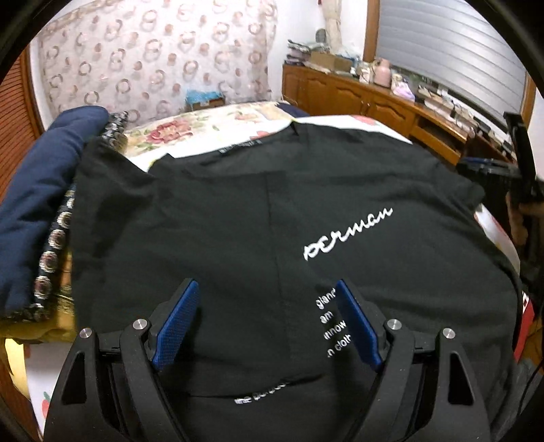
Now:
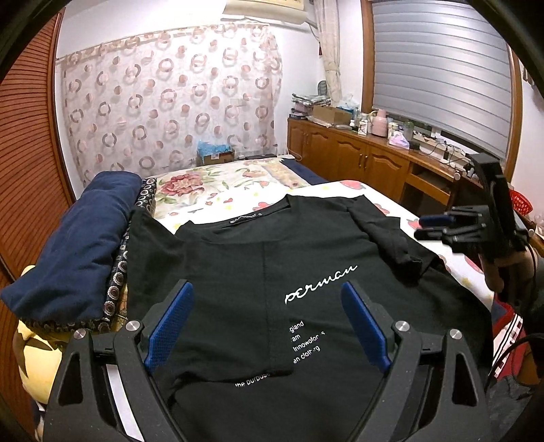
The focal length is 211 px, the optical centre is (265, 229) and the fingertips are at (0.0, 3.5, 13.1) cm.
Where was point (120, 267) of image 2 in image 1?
[61, 221]
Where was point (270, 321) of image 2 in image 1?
[285, 290]
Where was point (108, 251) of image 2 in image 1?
[43, 201]
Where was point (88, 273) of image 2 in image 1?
[13, 237]
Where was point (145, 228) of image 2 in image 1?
[100, 162]
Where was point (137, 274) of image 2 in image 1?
[82, 228]
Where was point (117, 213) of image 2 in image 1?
[67, 149]
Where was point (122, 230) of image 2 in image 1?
[71, 171]
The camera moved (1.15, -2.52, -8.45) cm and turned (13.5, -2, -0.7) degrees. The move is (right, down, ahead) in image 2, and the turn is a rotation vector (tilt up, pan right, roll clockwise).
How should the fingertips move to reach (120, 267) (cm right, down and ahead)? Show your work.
Same point in image 1: (61, 221)
Lens distortion: too large to triangulate
Depth ≈ 18.9 cm
Right of the camera ≈ -15.9 cm
Down from the camera ≈ 4.2 cm
Offset = (right, down, depth) - fingertips = (-15.9, 4.2, 18.9) - (0.0, 3.5, 13.1) = (-15.9, 0.7, 5.8) cm
Between the fingers? no
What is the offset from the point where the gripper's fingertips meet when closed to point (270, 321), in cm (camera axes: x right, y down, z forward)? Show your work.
Same point in image 1: (285, 290)
Lens distortion: too large to triangulate
Depth ≈ 20.3 cm
Right of the camera ≈ 0.6 cm
Down from the camera ≈ 9.5 cm
Offset = (right, down, depth) - fingertips = (0.6, 9.5, 20.3) - (0.0, 3.5, 13.1) = (0.6, 6.0, 7.2) cm
Between the fingers? no
